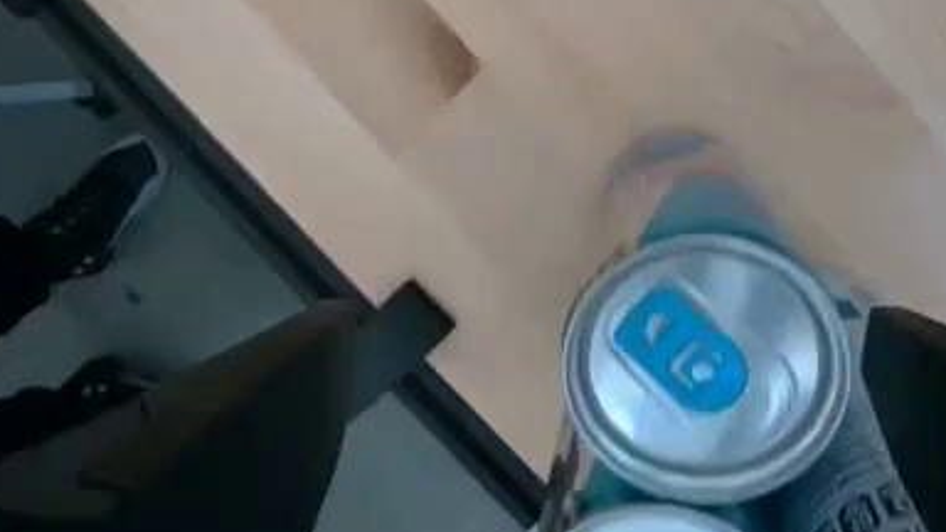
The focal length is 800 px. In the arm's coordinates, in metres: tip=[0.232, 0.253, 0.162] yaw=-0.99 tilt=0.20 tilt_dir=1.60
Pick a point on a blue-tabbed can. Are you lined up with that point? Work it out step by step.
Blue-tabbed can: pixel (695, 358)
Spot straight below the gripper: (630, 242)
Error right in the picture: about 0.012 m
Error up in the picture: about -0.020 m
Picture right, in the arm's axes = (cos(yaw), sin(yaw)) = (cos(-0.99), sin(-0.99)) = (0.549, -0.836)
Picture up, in the arm's axes = (-sin(yaw), cos(yaw)) = (0.836, 0.549)
Move = error right * picture right + error up * picture up = 0.012 * (0.549, -0.836) + (-0.020) * (0.836, 0.549) = (-0.010, -0.021) m
Target = tip + move = (0.232, 0.253) + (-0.010, -0.021) = (0.222, 0.232) m
Length of the move = sqrt((-0.010)^2 + (-0.021)^2) = 0.023 m
Lined up (within 0.02 m)? 0.023 >= 0.02, so no
